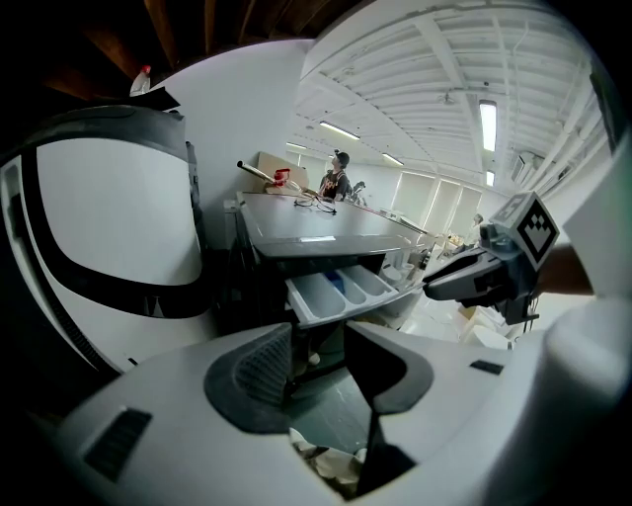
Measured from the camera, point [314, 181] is 6.0 m away.
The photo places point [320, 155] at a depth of 5.4 m.
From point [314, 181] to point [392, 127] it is 3.8 m.
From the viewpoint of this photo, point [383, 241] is 0.3 m away.
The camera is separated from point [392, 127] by 2.7 m.
